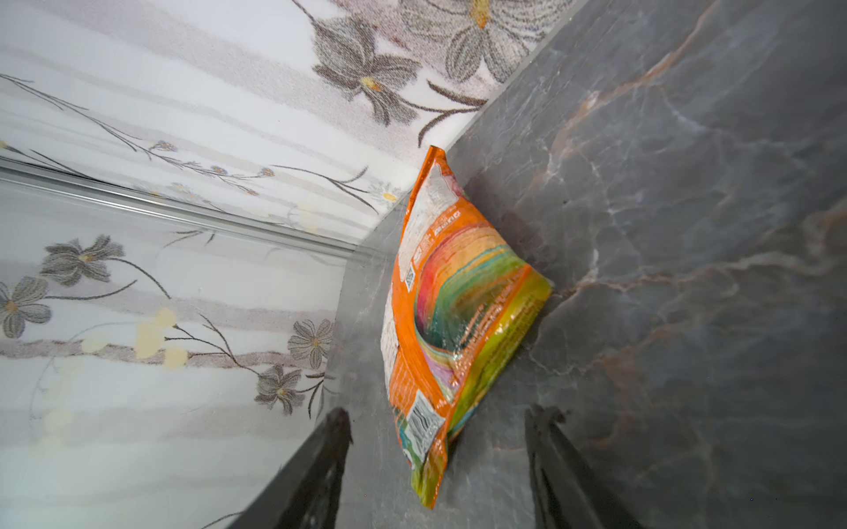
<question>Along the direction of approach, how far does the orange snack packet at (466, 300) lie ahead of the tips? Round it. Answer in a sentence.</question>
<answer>Ignoring sideways offset, the orange snack packet at (466, 300) is ahead of the fingertips along the gripper's pointing direction by 4 cm.</answer>
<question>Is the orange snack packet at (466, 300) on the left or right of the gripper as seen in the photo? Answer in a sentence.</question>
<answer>Relative to the end effector, the orange snack packet at (466, 300) falls on the right.</answer>
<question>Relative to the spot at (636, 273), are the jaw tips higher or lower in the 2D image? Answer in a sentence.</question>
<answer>In the 2D image, the jaw tips appear lower than the spot at (636, 273).</answer>
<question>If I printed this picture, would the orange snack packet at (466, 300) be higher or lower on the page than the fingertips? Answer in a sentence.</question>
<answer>The orange snack packet at (466, 300) is higher in the picture.</answer>
